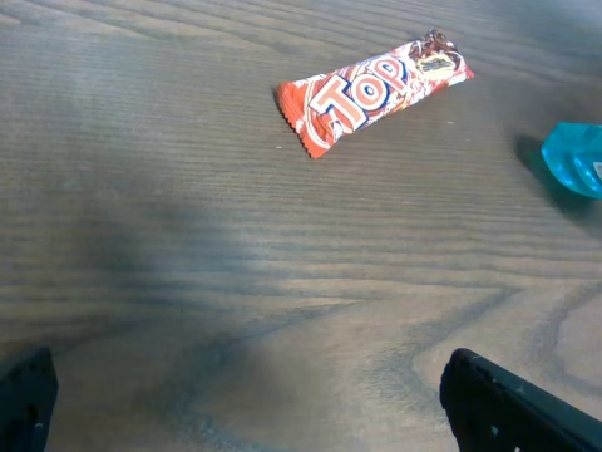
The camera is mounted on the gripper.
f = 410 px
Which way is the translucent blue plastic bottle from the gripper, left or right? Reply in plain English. From what I can see, right.
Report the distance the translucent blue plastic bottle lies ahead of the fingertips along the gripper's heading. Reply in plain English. 18.6 cm in the pointing direction.
